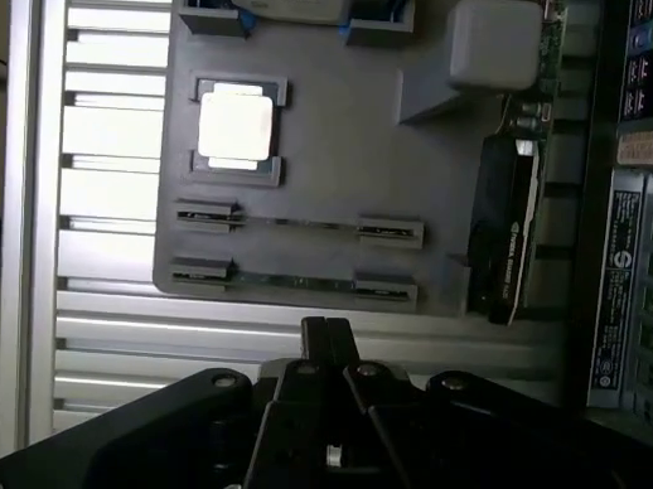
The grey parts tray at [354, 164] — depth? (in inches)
11.8
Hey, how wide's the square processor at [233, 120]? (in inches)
1.7
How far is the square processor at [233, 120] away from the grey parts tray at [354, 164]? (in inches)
3.0
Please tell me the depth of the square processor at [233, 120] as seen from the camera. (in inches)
11.4
